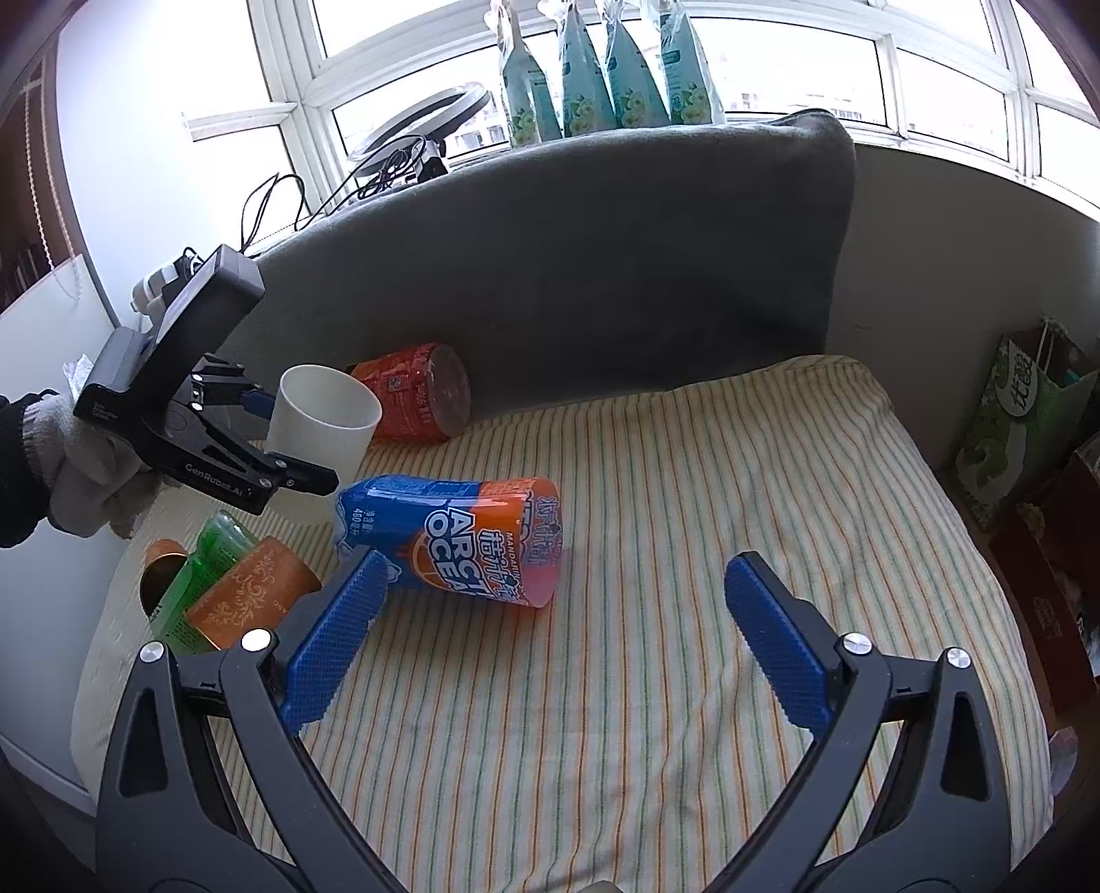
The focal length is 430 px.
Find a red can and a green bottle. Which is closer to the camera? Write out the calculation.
Red can: pixel (421, 385), depth ≈ 30.6 cm
Green bottle: pixel (223, 544), depth ≈ 22.0 cm
Depths: 22.0 < 30.6
Closer to the camera: green bottle
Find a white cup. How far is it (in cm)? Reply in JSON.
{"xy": [334, 435], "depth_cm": 22.5}
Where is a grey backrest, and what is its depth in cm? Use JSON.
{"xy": [620, 262], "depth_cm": 29.9}
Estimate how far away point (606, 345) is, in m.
0.342
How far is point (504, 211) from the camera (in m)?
0.281
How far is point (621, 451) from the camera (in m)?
0.277
